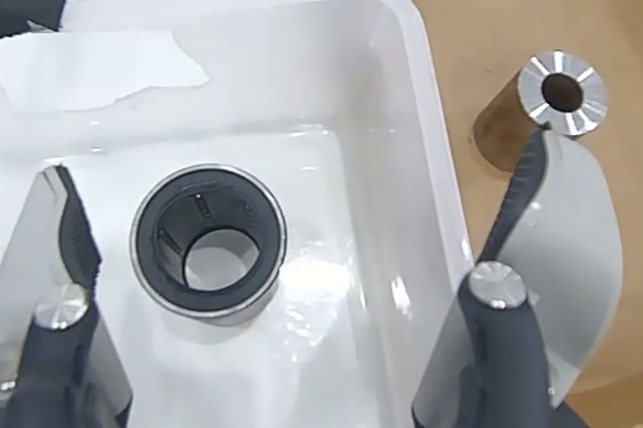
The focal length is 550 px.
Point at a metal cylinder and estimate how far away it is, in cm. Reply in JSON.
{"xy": [561, 92], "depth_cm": 22.4}
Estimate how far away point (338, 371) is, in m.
0.233
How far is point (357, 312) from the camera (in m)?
0.241
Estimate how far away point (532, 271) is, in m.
0.094
